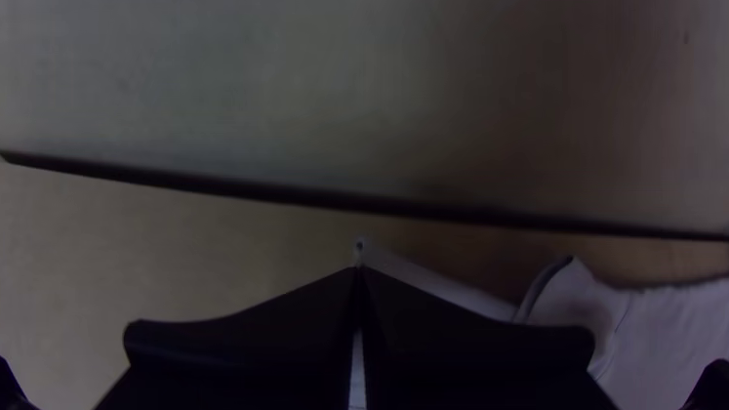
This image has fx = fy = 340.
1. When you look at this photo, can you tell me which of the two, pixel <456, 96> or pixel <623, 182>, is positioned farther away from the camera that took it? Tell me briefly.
The more distant is pixel <623, 182>.
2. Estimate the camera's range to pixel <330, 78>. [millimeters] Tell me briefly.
Somewhere near 124 mm.
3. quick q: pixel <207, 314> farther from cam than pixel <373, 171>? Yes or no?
no
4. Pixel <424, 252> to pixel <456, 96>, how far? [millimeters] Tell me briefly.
Looks like 80 mm.
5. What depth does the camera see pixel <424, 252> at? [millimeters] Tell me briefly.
About 170 mm.
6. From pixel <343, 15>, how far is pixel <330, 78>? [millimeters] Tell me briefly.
About 30 mm apart.
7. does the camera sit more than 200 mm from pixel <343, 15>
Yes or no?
no
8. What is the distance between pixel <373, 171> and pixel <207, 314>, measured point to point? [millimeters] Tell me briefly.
Around 112 mm, point to point.
